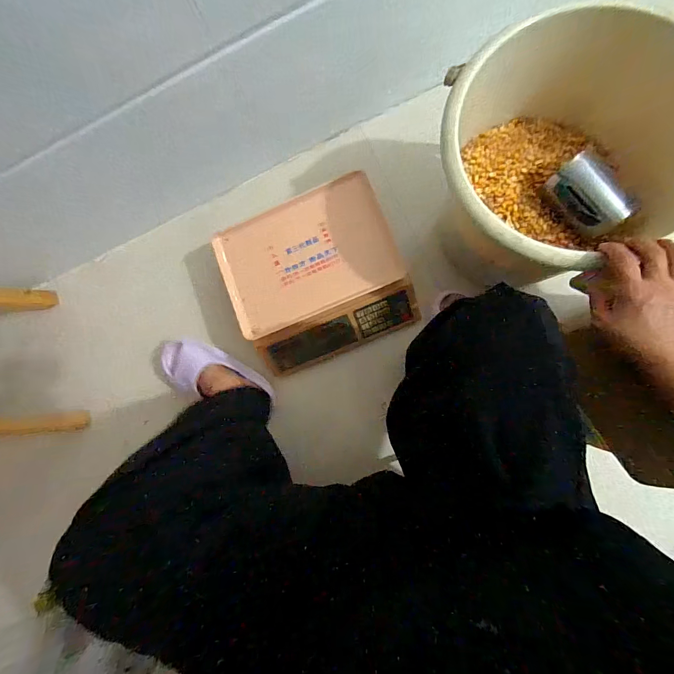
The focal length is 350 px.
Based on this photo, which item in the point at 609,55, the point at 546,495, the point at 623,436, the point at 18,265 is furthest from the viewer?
the point at 18,265

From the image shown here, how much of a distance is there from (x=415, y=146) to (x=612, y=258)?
18.99 inches

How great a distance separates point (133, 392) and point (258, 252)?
0.52 meters

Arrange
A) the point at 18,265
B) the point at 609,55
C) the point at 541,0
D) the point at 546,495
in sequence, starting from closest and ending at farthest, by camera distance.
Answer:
the point at 546,495
the point at 609,55
the point at 541,0
the point at 18,265

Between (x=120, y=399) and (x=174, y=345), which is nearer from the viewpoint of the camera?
(x=174, y=345)

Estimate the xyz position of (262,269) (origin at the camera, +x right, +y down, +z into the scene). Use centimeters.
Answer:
(-14.3, -12.9, 67.2)

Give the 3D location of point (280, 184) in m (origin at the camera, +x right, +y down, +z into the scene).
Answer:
(-0.131, -0.356, 0.812)

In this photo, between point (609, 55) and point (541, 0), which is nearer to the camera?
point (609, 55)

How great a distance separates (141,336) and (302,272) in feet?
1.67

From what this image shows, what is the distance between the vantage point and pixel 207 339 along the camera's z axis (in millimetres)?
783

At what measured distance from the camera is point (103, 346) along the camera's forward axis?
0.89 meters

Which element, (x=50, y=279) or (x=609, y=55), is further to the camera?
(x=50, y=279)

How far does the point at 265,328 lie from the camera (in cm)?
66.9

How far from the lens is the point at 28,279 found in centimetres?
82.3

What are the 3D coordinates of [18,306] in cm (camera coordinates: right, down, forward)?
(-75.5, -7.3, 82.8)

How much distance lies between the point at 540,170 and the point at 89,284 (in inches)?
40.14

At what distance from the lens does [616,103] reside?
1.749 ft

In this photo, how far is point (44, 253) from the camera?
0.84 metres

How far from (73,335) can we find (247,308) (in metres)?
0.54

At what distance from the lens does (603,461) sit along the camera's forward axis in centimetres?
44.9

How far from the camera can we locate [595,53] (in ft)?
1.71

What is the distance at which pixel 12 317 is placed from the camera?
0.87 metres

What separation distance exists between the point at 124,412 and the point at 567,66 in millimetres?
1137
